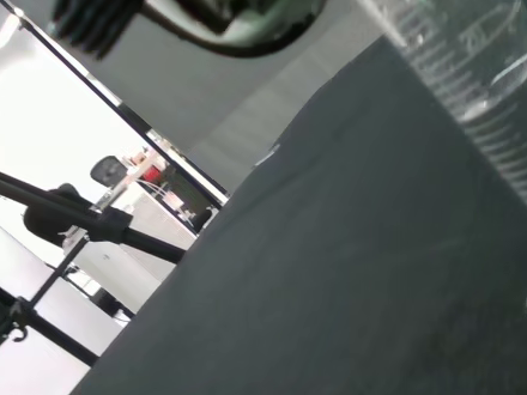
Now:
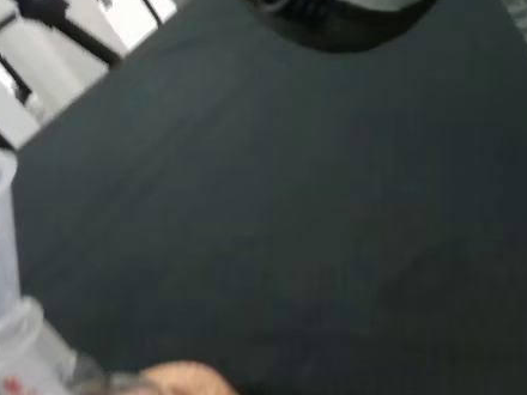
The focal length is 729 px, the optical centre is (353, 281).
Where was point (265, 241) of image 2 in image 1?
[296, 355]
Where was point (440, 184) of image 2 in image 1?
[463, 232]
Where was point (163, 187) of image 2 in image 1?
[208, 343]
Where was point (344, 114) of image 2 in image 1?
[366, 211]
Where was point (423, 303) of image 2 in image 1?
[458, 356]
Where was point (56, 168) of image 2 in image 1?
[125, 363]
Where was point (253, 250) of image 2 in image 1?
[284, 369]
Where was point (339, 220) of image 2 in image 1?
[365, 307]
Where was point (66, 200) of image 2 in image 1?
[129, 388]
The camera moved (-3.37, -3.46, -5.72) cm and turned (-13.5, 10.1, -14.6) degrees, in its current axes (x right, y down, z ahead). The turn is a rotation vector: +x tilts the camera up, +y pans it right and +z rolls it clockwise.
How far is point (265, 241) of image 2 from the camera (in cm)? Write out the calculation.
Same point in image 1: (296, 355)
Lens distortion: small
With the camera's turn undone = (296, 355) rotated by (13.5, -10.1, 14.6) degrees = (168, 149)
Parallax in x = 168 - 265 = -97 px
Pixels from centre = 168 - 353 = -185 px
Depth = (focal length * move right - pixels from centre * move ahead) / parallax = (729 * (-3.37) - (-185) * (-5.72)) / (-97) = (-2456.73 - 1058.2) / (-97) = -3514.93 / (-97) = 36.2 cm
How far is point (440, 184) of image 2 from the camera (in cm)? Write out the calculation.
Same point in image 1: (463, 232)
Lens distortion: small
With the camera's turn undone = (463, 232) rotated by (13.5, -10.1, 14.6) degrees = (368, 71)
Parallax in y = 71 - 184 = -113 px
Pixels from centre = 71 - 281 = -210 px
Depth = (focal length * move down - pixels from centre * move ahead) / parallax = (729 * (-3.46) - (-210) * (-5.72)) / (-113) = (-2522.34 - 1201.2) / (-113) = -3723.54 / (-113) = 33.0 cm
